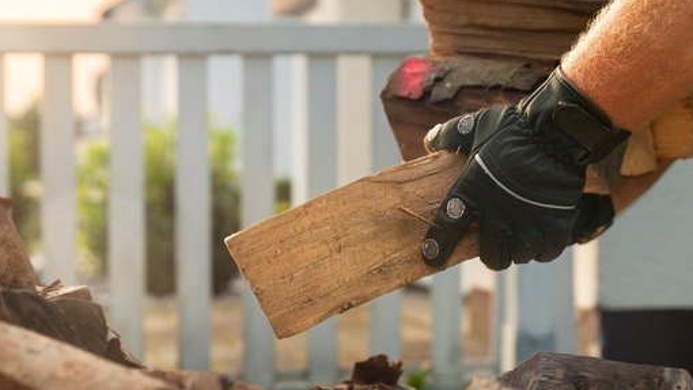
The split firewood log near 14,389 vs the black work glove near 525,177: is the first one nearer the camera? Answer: Yes.
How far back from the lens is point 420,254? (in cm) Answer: 133.0 centimeters.
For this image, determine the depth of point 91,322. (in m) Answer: 1.234 meters.
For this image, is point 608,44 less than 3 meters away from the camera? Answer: Yes.
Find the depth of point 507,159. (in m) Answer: 1.294 meters.
